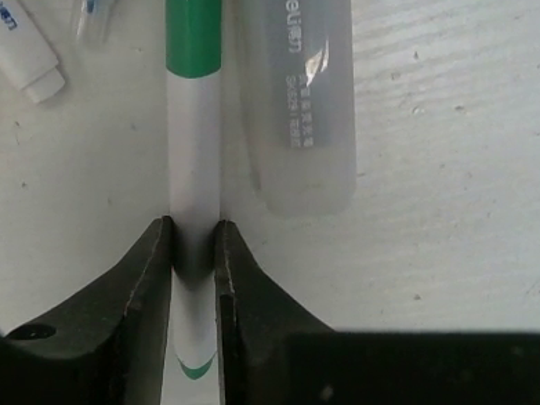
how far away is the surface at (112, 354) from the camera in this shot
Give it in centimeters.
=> 6.5 centimeters.
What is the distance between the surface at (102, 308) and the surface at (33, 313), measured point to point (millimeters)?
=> 89 millimeters.
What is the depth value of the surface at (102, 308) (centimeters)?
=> 8.6 centimeters.
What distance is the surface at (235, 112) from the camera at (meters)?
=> 0.132 meters.
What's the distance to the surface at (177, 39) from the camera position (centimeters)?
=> 11.5 centimeters.
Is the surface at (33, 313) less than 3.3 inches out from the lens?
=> No.
